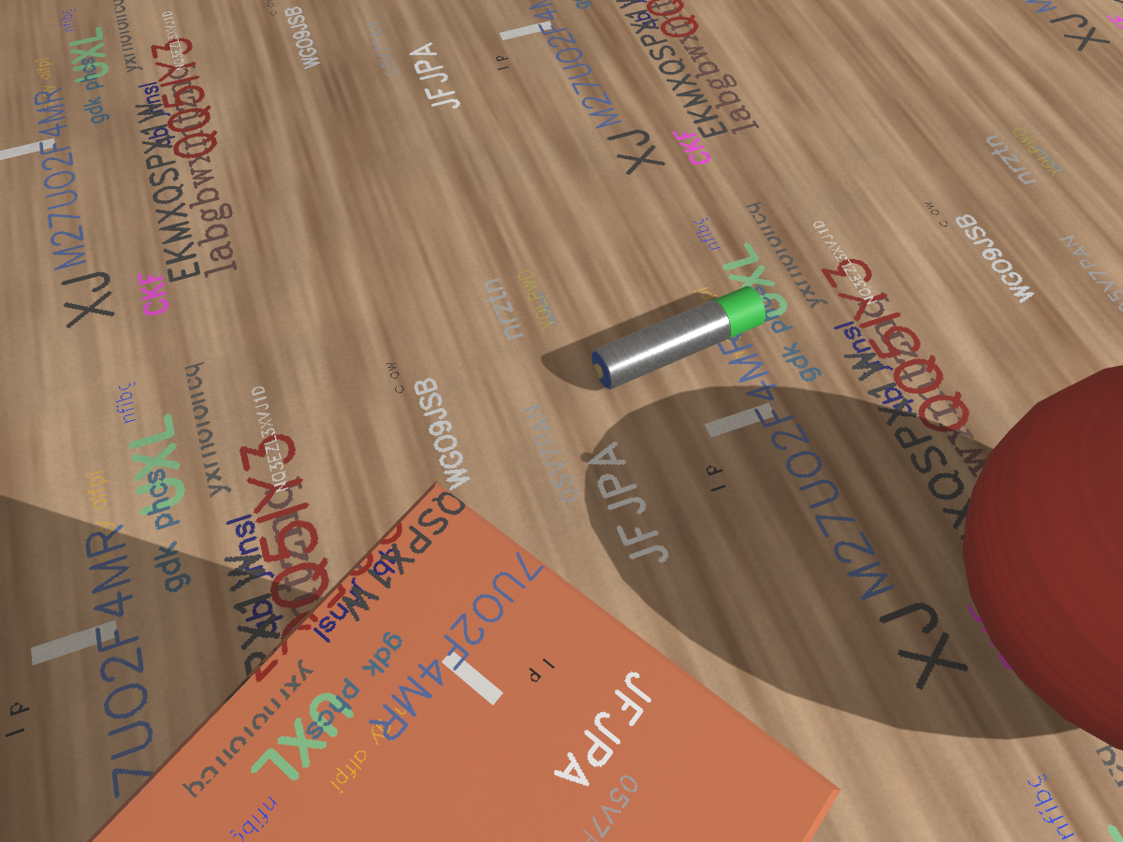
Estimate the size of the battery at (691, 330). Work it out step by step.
Physical size: about 4.6 cm
Endpoints: (594, 372), (762, 300)
Size in pixels = sqrt((762 - 594)^2 + (372 - 300)^2) = 183 px
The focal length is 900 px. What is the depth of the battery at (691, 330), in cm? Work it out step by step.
Distance from the camera = focal length * physical size / size in pixels = 900 * 4.6 / 183 = 22.6 cm
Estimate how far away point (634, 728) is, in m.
0.105
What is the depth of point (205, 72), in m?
0.279
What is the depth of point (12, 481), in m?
0.208
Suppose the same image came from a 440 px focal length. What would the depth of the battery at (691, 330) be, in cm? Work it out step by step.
Distance from the camera = focal length * physical size / size in pixels = 440 * 4.6 / 183 = 11.1 cm
